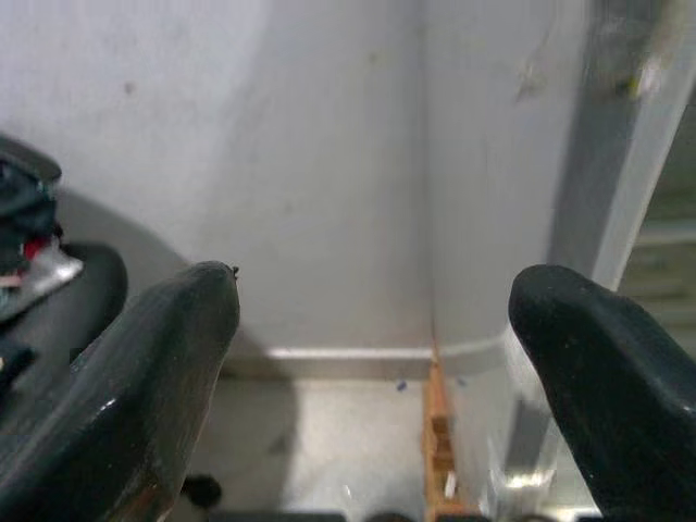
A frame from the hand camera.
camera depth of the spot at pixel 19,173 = 581 millimeters
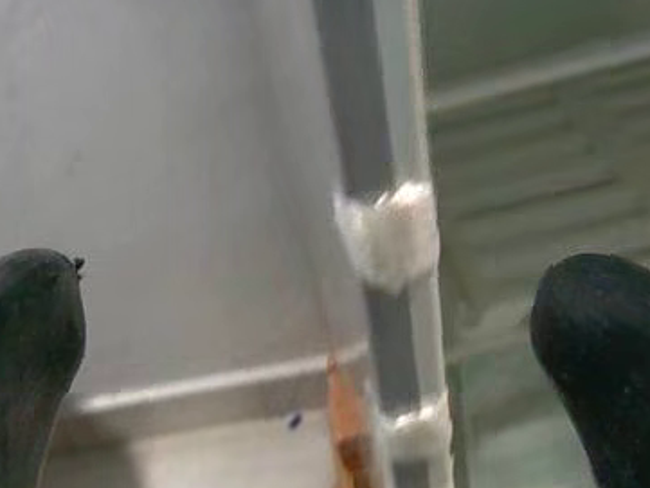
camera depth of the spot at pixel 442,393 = 346 millimeters
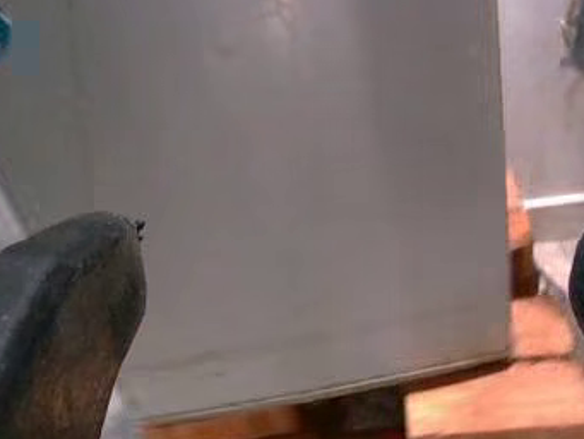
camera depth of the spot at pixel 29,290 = 71 millimeters
